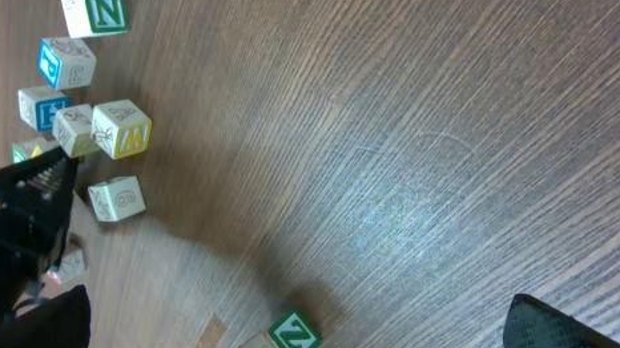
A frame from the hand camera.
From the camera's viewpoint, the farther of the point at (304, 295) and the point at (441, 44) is the point at (304, 295).
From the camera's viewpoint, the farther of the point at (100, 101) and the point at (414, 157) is the point at (100, 101).
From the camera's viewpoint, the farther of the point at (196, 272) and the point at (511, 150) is the point at (196, 272).
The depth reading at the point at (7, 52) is 0.431 m.
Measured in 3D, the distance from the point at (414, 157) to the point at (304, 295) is 0.126 m.
